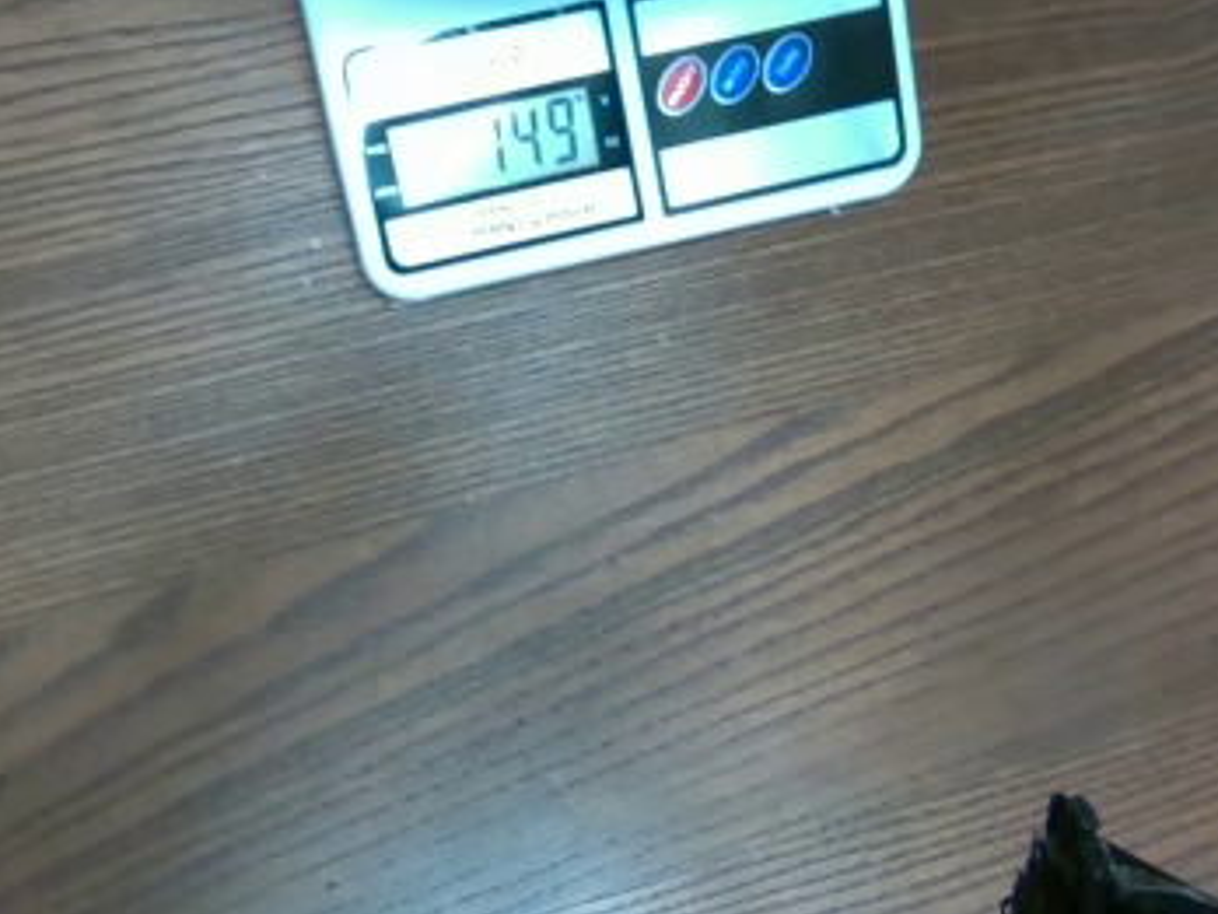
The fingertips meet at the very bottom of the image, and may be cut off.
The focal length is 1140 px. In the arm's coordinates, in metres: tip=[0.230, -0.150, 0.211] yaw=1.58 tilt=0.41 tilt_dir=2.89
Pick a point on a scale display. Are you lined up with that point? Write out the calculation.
Scale display: at (502, 145)
Spot straight below the gripper: (400, 555)
Gap right in the picture ≈ 0.025 m
Gap up in the picture ≈ 0.108 m
Picture right, in the arm's axes = (cos(yaw), sin(yaw)) = (cos(1.58), sin(1.58)) = (-0.009, 1.000)
Picture up, in the arm's axes = (-sin(yaw), cos(yaw)) = (-1.000, -0.009)
Move = gap right · picture right + gap up · picture up = 0.025 · (-0.009, 1.000) + 0.108 · (-1.000, -0.009) = (-0.108, 0.024) m
Goal = tip + move = (0.230, -0.150) + (-0.108, 0.024) = (0.122, -0.126) m
Length of the move = √((-0.108)² + 0.024²) = 0.111 m
Lined up (within 0.02 m)? 0.111 ≥ 0.02, so no
